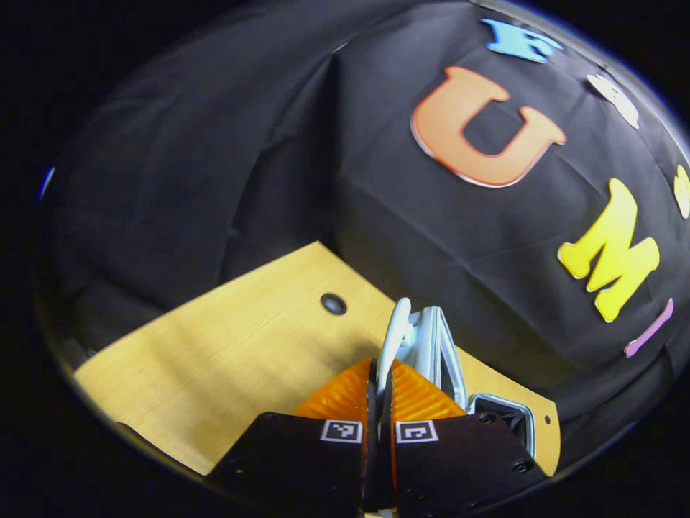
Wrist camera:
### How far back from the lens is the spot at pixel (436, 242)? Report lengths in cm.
About 40.5 cm

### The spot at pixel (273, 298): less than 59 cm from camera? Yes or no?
Yes

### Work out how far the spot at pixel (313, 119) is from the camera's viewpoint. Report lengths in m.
About 0.400 m

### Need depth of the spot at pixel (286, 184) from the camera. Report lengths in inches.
About 19.4 in

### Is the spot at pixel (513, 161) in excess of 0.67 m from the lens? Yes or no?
No

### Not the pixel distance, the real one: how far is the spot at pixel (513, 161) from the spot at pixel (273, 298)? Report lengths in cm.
About 49.0 cm

